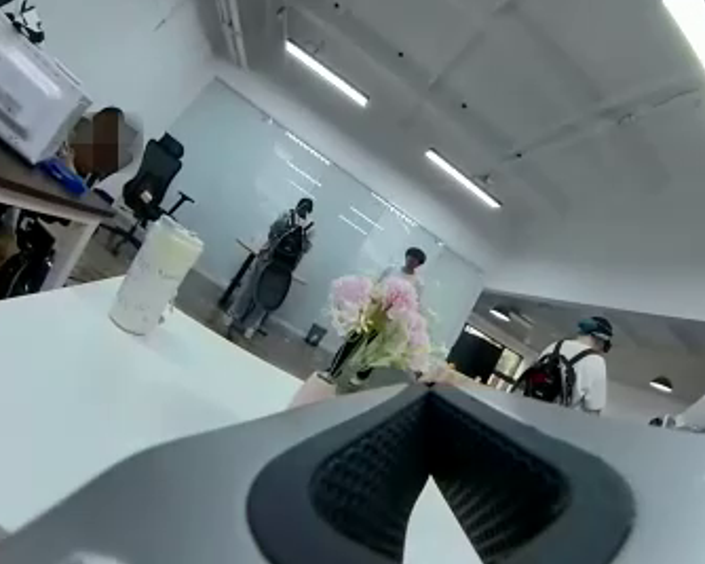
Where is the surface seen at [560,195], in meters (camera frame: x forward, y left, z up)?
(4.005, -3.112, 1.265)

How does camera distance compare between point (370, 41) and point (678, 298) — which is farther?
point (370, 41)

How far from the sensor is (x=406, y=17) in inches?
112.61

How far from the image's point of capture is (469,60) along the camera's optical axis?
290.5 cm

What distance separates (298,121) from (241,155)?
0.97 m

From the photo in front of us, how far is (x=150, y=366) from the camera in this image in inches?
18.24

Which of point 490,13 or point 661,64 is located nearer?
point 661,64

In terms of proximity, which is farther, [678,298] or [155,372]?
[678,298]

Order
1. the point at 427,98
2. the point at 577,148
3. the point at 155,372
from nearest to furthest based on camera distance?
1. the point at 155,372
2. the point at 577,148
3. the point at 427,98

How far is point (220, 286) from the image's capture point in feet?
14.25

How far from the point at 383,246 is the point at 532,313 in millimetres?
2818

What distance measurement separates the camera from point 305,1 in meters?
3.36

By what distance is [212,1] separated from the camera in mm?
2991

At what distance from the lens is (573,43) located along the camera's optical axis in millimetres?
1913

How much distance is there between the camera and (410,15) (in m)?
2.79

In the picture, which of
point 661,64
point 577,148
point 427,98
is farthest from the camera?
point 427,98

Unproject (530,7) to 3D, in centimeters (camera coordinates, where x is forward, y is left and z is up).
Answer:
(187.0, -146.1, 242.5)

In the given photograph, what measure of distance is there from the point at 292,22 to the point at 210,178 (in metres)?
2.50

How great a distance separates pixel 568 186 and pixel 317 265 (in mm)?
3813

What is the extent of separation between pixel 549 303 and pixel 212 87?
5.82 metres

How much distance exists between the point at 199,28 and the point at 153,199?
2.24 metres

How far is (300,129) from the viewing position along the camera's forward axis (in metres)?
4.46

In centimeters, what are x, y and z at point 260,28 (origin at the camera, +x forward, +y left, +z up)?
(392.9, 157.3, 365.2)
